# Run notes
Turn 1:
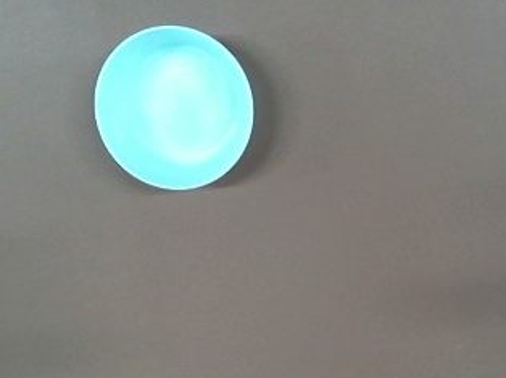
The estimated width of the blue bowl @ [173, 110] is twelve centimetres.
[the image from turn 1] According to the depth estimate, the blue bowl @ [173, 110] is fifty centimetres from the camera.
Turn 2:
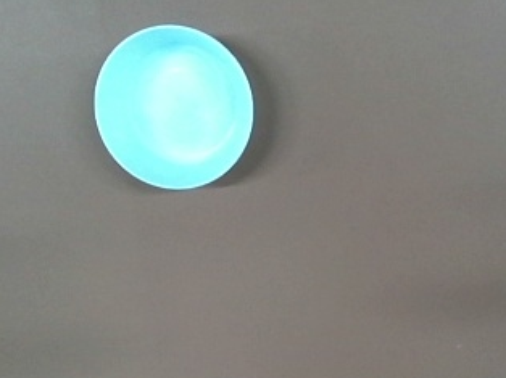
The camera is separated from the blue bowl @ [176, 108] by fifty centimetres.
